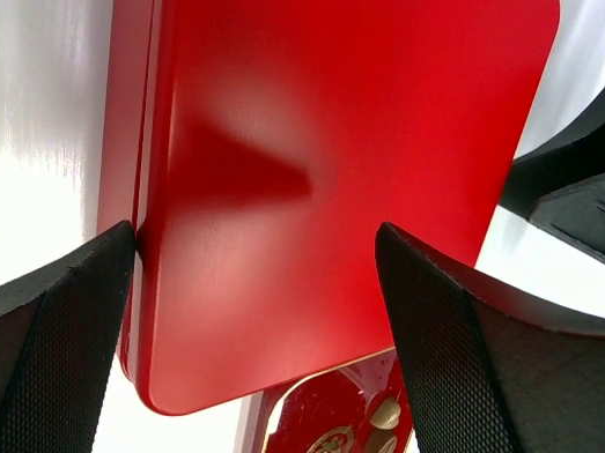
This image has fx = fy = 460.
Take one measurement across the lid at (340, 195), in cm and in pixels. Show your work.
True span ≈ 18.7 cm
Edge pixels: (105, 113), (480, 244)
Apparent span = √((480 - 105)² + (244 - 113)²) = 397 px
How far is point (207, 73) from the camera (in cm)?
13.0
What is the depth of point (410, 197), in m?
0.193
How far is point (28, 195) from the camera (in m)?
0.183
